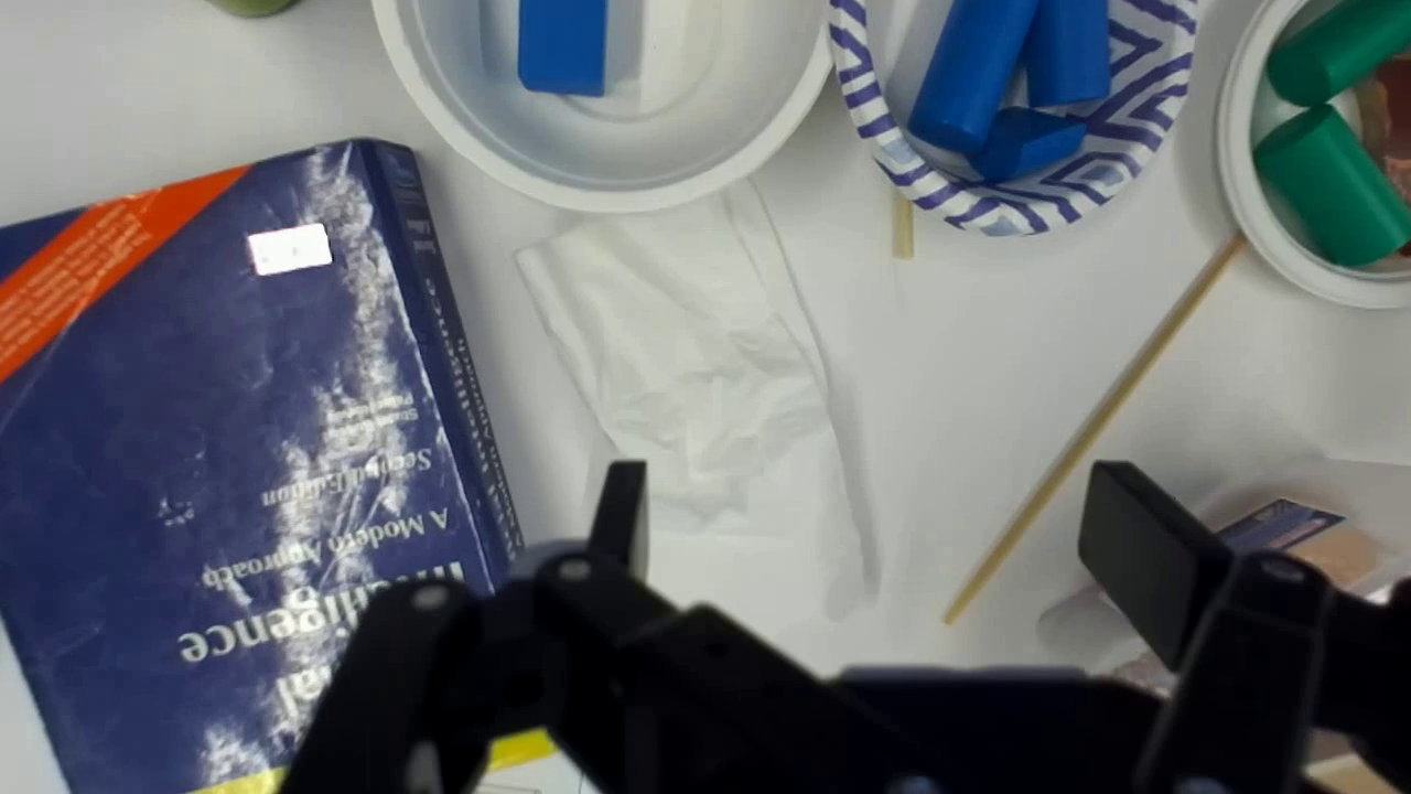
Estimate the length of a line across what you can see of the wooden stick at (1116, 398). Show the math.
Physical span ~ 21.3 cm
Edge pixels: (947, 623), (1240, 234)
Span in pixels = sqrt((1240 - 947)**2 + (623 - 234)**2) = 487 px
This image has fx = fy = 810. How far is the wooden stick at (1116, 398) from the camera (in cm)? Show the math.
Distance from the camera = focal length * physical span / span in pixels = 810 * 21.3 / 487 = 35.4 cm
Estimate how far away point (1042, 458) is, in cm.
36.2
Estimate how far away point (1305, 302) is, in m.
0.356
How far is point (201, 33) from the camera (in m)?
0.314
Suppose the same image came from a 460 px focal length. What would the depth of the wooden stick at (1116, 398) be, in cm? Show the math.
Distance from the camera = focal length * physical span / span in pixels = 460 * 21.3 / 487 = 20.1 cm
